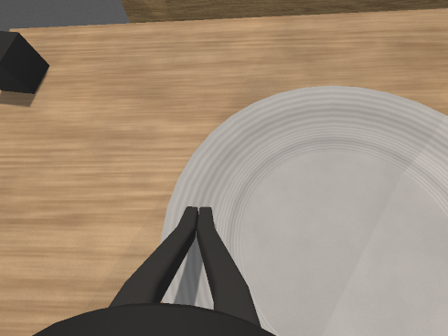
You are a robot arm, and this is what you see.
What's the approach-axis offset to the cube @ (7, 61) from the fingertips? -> About 7.8 centimetres along the axis.
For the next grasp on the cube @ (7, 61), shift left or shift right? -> For the cube @ (7, 61), it's left.
